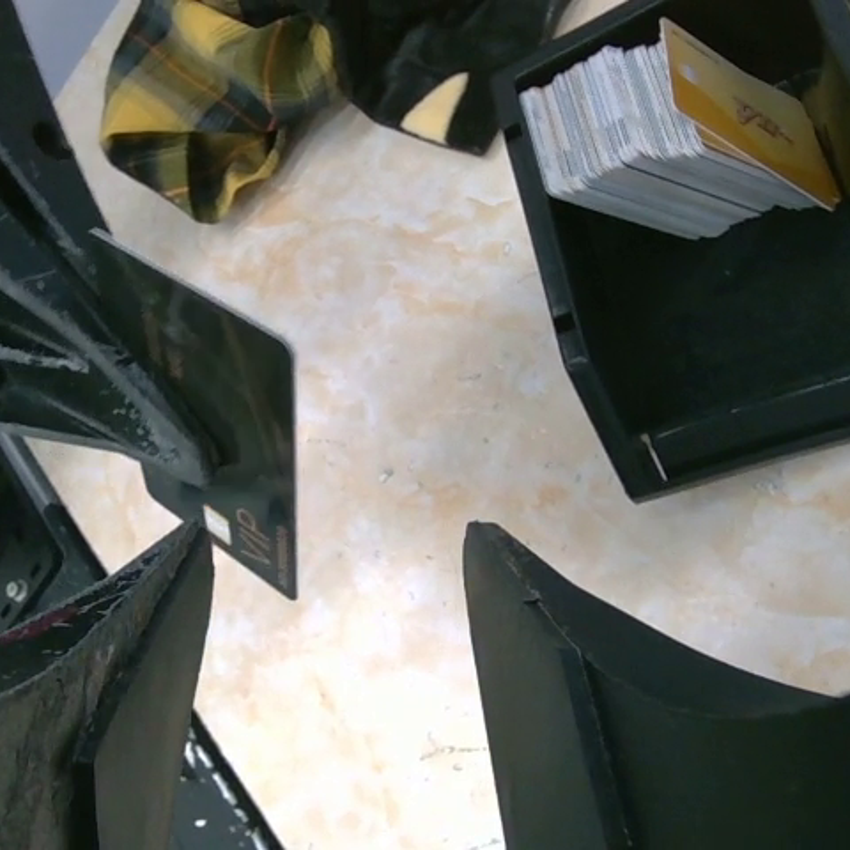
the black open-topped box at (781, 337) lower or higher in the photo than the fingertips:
higher
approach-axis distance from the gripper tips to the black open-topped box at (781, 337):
5.7 in
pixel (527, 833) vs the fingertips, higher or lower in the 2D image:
lower
